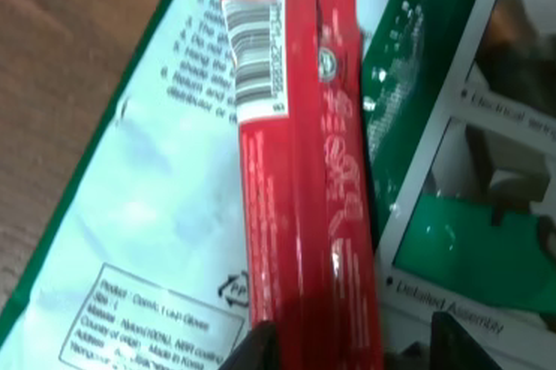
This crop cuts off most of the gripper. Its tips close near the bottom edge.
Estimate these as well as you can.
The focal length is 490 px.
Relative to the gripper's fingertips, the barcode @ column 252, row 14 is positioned 0.021 meters left, 0.060 meters up and 0.045 meters forward.
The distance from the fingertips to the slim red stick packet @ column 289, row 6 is 0.078 meters.
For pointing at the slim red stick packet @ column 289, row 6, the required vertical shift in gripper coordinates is up.
